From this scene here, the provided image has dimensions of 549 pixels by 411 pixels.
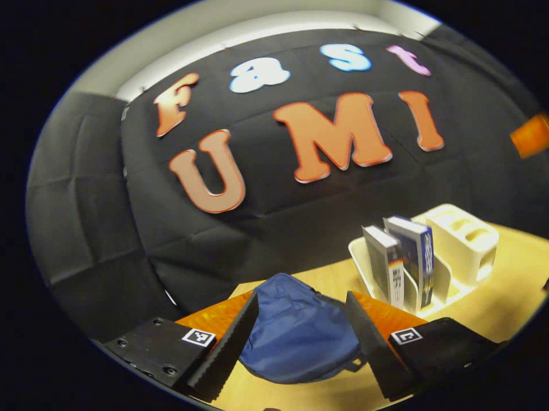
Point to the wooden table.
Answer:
(504, 307)

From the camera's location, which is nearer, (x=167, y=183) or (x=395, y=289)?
(x=395, y=289)

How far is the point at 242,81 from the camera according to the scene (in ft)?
2.059

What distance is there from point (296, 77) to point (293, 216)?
2.201ft

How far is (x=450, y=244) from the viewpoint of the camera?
0.305 meters

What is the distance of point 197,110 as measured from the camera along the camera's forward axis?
2.269ft

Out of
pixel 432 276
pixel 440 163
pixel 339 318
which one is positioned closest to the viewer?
pixel 432 276

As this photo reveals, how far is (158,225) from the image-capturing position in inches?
30.83

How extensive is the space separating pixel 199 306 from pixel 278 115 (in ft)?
3.664

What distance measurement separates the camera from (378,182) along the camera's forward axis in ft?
2.048

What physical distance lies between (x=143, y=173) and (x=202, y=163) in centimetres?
38.1

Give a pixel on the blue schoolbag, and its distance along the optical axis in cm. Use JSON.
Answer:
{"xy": [299, 334], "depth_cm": 34.1}

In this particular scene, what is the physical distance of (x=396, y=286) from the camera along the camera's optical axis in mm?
285

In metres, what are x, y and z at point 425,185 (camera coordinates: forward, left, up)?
(0.591, -0.648, 0.102)

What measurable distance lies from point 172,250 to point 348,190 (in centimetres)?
86.2

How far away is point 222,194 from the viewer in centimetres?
73.3

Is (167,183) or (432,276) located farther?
(167,183)

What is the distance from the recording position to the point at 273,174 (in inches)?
26.63

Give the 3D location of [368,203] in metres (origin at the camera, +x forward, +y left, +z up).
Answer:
(0.652, -0.369, 0.010)
